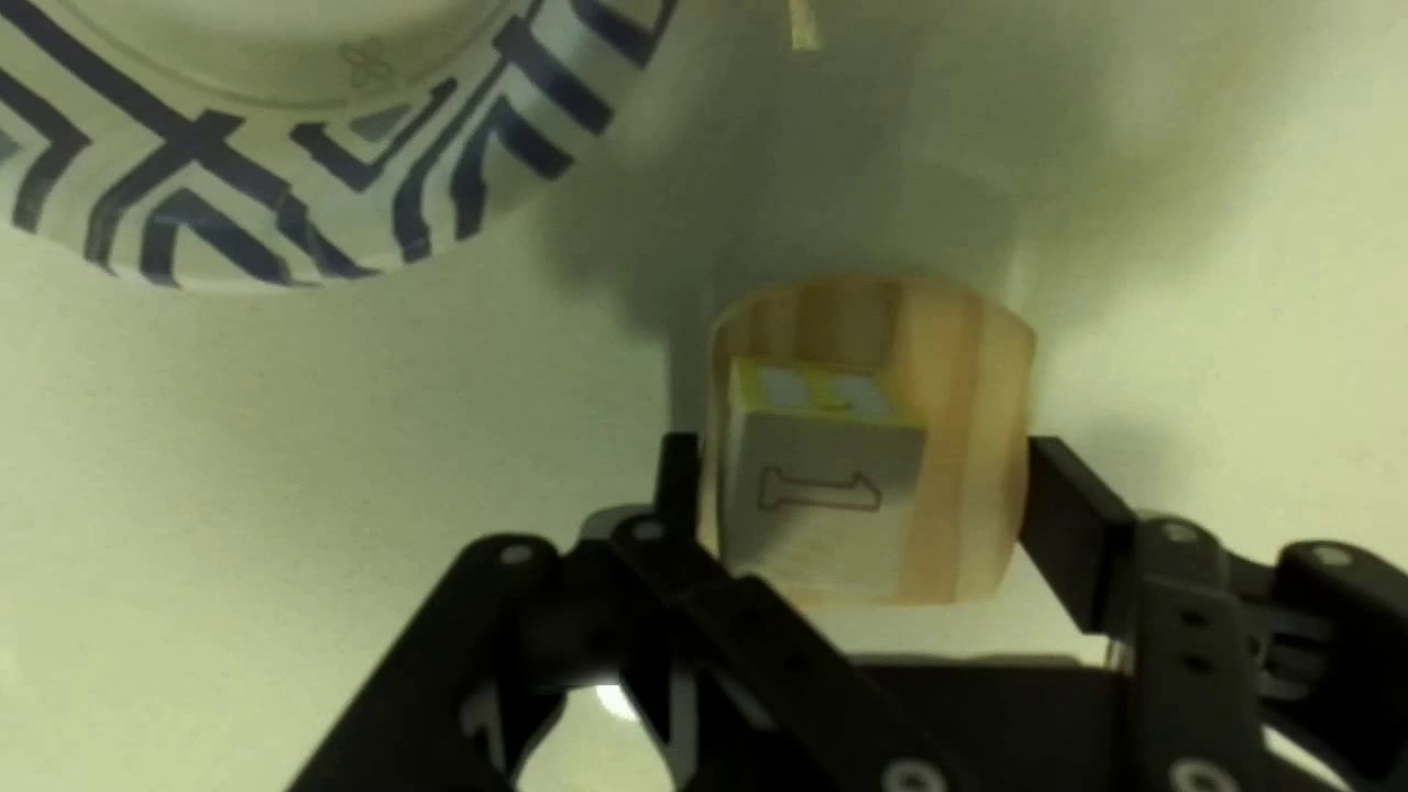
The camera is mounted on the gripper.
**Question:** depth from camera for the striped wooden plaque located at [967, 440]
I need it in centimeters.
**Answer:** 15.7 centimeters, roughly.

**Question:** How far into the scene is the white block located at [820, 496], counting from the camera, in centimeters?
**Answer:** That's 13.1 centimeters.

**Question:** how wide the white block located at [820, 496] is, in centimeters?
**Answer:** About 3.1 centimeters, judging by the image.

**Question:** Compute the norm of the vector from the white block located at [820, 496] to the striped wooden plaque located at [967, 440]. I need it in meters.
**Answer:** ~0.042 meters

